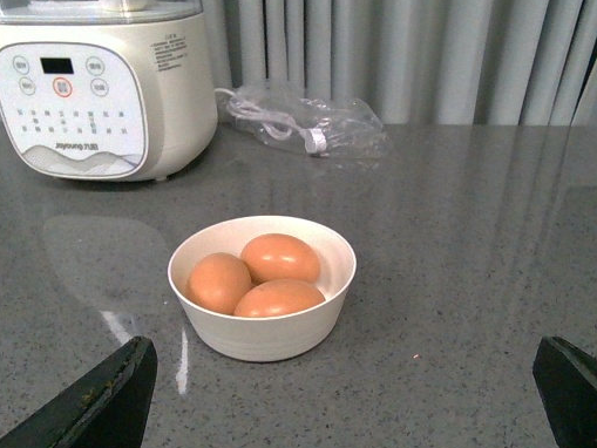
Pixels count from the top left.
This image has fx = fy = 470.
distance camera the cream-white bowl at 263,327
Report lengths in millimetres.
252
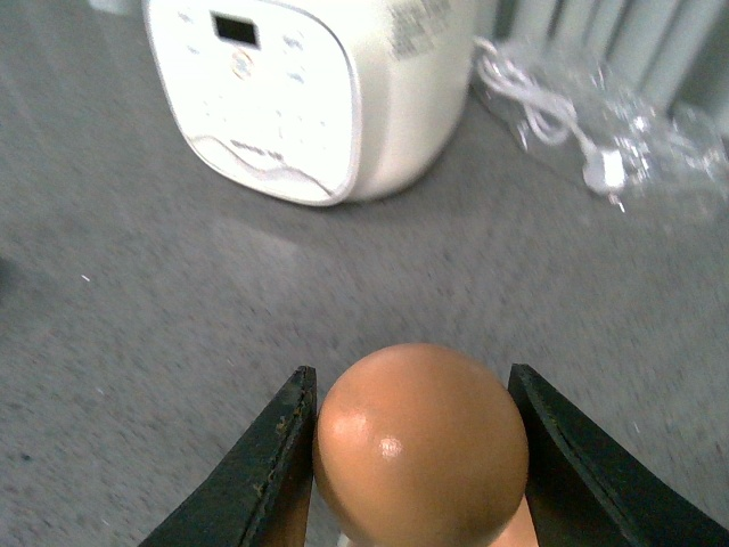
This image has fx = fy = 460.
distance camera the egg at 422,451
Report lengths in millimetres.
75
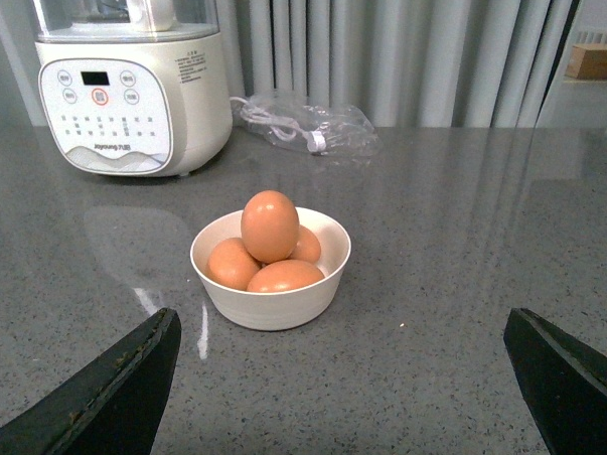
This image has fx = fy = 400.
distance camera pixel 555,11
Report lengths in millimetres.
622
